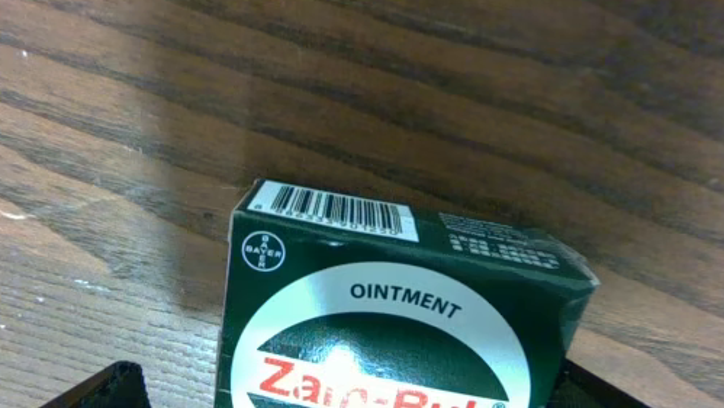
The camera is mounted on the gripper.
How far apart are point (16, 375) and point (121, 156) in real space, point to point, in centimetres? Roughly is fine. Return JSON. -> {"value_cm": 7}
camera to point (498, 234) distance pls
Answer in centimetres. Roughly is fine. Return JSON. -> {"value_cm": 10}
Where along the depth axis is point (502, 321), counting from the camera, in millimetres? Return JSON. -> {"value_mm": 81}
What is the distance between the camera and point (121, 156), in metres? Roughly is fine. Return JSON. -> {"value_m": 0.10}
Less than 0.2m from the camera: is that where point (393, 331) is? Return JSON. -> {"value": true}
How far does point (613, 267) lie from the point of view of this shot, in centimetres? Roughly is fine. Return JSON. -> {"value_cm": 11}
